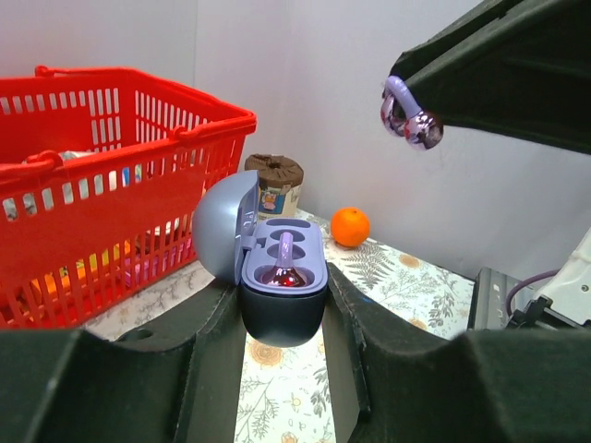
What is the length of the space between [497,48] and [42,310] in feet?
1.515

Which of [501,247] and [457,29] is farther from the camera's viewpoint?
[501,247]

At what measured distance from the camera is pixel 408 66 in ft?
0.429

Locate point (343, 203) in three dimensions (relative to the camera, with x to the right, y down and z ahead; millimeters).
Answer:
(121, -47, 803)

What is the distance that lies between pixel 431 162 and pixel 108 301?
59.1 cm

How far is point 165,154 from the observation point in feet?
1.349

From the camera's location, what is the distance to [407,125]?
0.126 metres

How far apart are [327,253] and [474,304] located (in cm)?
27.1

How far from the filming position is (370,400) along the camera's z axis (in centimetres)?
6.1

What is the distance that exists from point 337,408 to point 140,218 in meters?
0.399

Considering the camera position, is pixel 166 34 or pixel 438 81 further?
pixel 166 34

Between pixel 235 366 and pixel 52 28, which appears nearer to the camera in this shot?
pixel 235 366

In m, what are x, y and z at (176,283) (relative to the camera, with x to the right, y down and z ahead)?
(-0.169, 0.090, 0.550)

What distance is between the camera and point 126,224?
429 millimetres

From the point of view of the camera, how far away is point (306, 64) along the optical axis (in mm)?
722

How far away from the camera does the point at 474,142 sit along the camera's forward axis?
2.085 feet

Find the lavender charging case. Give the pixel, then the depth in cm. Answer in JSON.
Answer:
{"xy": [282, 277], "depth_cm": 10.7}

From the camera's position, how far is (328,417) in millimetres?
408
